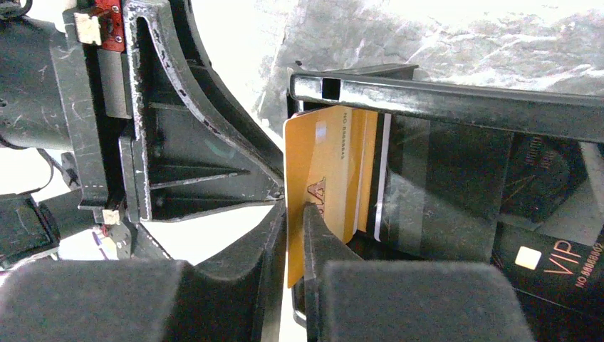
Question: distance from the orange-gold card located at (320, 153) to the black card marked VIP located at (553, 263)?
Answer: 0.125 m

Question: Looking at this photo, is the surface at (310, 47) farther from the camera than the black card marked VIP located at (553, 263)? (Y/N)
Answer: Y

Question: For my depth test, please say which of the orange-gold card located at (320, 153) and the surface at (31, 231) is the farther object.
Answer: the surface at (31, 231)

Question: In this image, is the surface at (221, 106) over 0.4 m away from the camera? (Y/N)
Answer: N

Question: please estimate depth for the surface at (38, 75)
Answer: 0.119 m

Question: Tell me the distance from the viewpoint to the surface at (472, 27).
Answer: 0.140 m

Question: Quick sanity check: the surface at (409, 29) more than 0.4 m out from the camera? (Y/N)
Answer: N

